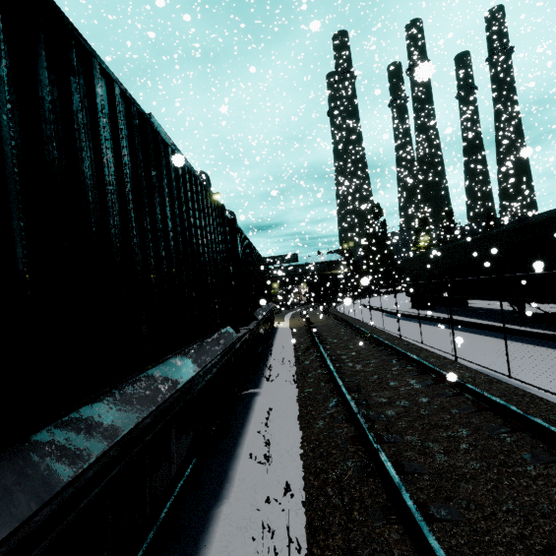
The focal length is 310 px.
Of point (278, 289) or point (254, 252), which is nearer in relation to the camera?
point (254, 252)

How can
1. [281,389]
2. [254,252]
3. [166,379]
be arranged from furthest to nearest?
[254,252], [281,389], [166,379]

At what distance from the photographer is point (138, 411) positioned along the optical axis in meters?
1.98

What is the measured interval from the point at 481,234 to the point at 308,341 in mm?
8451

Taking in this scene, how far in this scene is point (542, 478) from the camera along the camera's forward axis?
3.19 metres

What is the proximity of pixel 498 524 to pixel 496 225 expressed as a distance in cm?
8755

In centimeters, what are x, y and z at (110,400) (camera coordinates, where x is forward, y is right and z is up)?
(185, -101, -74)

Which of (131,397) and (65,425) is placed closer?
(65,425)

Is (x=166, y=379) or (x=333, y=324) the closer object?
(x=166, y=379)

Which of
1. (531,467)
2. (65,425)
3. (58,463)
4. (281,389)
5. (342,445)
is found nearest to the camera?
(58,463)

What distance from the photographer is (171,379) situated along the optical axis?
2613 millimetres

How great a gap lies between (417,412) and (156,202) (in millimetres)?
4948

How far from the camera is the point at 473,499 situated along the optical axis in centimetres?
299

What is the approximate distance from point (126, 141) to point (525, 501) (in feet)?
16.0

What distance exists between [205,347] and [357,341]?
29.9ft

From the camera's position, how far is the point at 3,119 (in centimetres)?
146

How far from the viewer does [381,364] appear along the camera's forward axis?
829cm

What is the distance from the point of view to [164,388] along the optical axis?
2.43 m

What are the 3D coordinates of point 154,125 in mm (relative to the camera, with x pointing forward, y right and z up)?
(3314, -1291, 1577)

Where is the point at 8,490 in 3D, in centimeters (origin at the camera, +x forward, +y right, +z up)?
(109, -99, -78)

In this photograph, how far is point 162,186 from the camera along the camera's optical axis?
11.1 ft

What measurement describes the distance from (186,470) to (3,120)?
368 centimetres

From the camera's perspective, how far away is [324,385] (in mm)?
6962
